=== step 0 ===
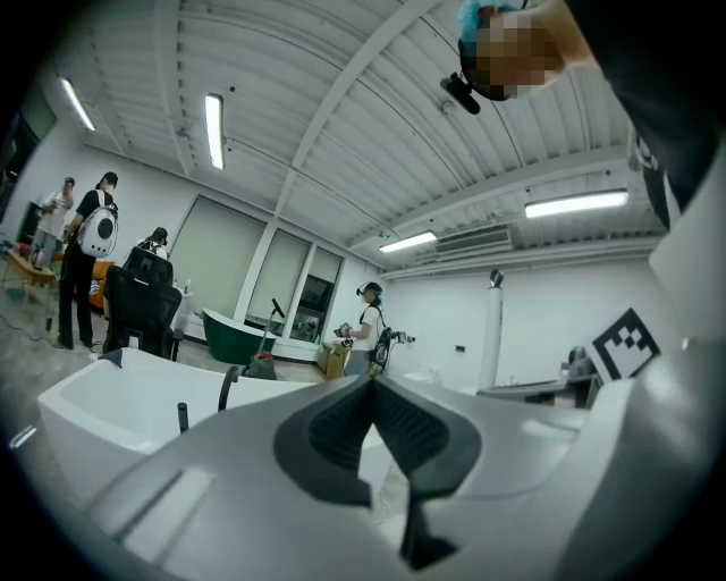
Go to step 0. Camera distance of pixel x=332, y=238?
352cm

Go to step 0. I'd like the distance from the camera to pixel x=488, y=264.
264cm

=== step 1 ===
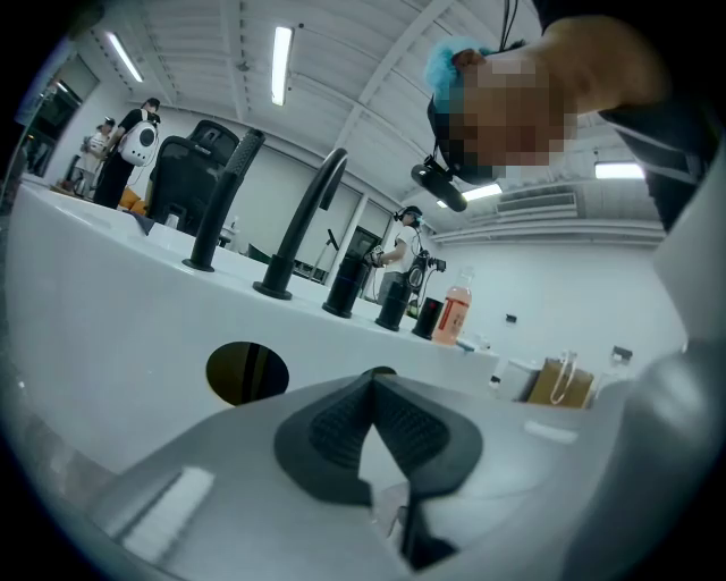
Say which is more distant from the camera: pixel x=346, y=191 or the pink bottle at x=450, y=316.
Pixel x=346, y=191

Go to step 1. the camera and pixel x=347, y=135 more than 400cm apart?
Nope

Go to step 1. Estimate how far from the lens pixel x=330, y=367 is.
22cm

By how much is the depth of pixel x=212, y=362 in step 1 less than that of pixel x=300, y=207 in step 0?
267cm

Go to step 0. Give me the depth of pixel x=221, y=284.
253cm

